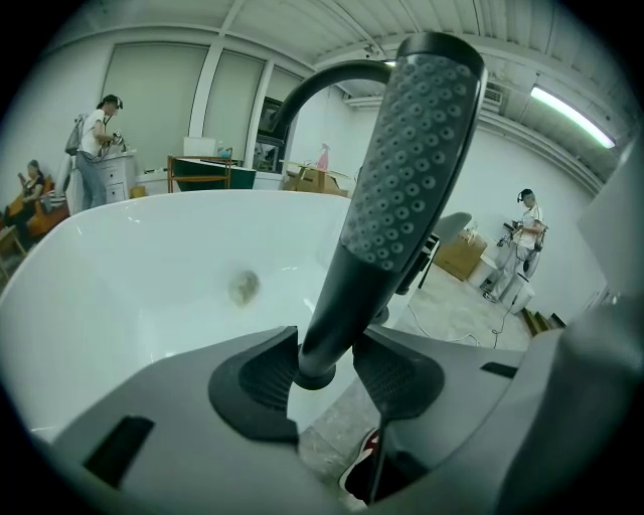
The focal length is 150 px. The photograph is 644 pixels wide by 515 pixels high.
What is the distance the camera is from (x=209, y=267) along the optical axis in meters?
0.56

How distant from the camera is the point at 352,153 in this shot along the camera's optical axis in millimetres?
3227

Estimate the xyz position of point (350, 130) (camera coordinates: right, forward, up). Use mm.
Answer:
(647, 3073, 3077)

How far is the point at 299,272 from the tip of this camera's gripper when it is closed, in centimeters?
80.9

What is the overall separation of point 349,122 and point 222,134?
9.297ft

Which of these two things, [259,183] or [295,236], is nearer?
[295,236]

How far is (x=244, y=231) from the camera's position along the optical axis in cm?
64.0

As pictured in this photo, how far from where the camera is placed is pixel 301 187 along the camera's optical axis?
253.3cm

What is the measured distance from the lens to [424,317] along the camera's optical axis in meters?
0.99

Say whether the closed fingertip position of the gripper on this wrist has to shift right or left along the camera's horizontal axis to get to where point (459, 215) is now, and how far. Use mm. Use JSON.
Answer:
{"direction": "right", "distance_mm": 837}

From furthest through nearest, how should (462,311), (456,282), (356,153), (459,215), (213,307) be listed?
1. (356,153)
2. (456,282)
3. (462,311)
4. (459,215)
5. (213,307)

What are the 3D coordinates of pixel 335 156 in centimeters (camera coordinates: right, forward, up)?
(27.3, 326.8, 239.1)

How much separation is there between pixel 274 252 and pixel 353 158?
3.50 metres

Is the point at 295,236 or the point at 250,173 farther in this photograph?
the point at 250,173

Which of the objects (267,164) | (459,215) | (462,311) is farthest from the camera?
(267,164)

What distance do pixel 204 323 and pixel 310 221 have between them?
75.0 centimetres

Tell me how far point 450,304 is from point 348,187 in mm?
2878

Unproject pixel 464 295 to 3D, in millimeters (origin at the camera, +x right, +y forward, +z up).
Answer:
(1686, 1422, -474)

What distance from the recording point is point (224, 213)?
55.8 cm

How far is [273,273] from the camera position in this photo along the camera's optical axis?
0.82 metres

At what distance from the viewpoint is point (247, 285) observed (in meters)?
0.63

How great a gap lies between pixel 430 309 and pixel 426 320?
0.18 meters

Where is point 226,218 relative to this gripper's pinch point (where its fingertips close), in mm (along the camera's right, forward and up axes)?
(-418, 460, 211)

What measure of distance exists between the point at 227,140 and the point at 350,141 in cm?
270.6

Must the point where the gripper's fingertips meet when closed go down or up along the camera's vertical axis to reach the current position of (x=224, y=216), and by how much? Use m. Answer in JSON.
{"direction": "up", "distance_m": 0.218}

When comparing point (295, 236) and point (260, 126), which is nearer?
point (295, 236)

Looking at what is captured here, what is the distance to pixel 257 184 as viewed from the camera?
2.61 meters
